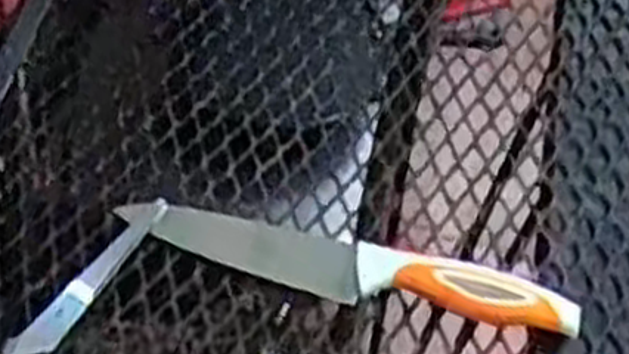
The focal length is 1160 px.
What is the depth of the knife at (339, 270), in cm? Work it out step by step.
Edges: (148, 232), (579, 317)
Real size across the line of sight ~ 23.5 cm
Size in the image = sqrt((579 - 148)**2 + (317 - 232)**2) = 439 px
Distance from the camera = focal length * real size / size in the image = 1160 * 23.5 / 439 = 62.1 cm
